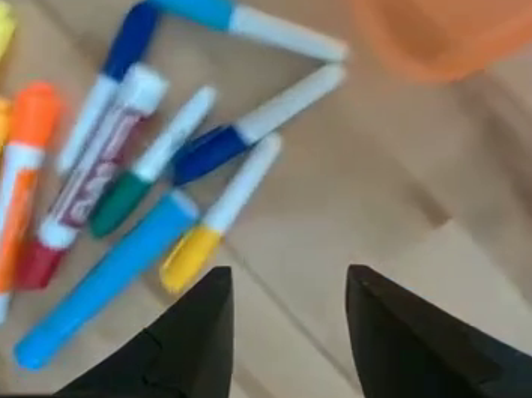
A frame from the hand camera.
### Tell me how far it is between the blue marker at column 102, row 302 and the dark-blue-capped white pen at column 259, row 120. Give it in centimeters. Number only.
11.2

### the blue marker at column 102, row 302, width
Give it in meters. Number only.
0.017

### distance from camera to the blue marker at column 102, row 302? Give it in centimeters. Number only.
23.2

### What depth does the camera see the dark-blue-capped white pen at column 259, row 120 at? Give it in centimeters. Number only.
21.6

